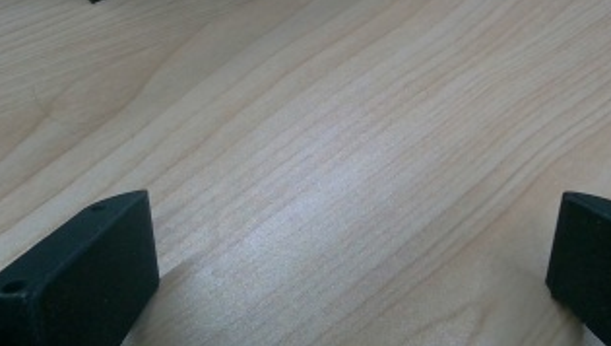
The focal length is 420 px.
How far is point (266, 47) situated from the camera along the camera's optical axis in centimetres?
11.7

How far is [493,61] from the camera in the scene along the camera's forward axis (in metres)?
0.11

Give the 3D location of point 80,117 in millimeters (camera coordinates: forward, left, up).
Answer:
(103, 54, 13)

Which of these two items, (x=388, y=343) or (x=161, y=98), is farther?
(x=161, y=98)

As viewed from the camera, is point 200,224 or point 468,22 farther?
point 468,22

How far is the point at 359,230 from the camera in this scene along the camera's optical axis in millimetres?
82

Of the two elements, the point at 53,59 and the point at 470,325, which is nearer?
the point at 470,325

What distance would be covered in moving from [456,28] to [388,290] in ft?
0.27

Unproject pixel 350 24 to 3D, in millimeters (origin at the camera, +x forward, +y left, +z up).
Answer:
(123, -13, 43)

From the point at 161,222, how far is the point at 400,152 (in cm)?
5.2

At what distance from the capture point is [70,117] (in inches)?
4.06

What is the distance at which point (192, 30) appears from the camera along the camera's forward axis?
0.406ft

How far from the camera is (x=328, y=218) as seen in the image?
0.275ft

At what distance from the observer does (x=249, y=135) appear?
0.320 ft

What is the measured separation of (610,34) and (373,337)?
0.366ft

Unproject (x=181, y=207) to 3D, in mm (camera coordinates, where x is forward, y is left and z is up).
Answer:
(86, 25, -7)

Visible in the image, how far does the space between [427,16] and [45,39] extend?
11.2 cm

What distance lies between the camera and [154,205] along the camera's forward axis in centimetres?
8.6

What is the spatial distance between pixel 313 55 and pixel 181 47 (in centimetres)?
3.7

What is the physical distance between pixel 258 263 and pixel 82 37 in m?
0.09

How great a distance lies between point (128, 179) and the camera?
91mm
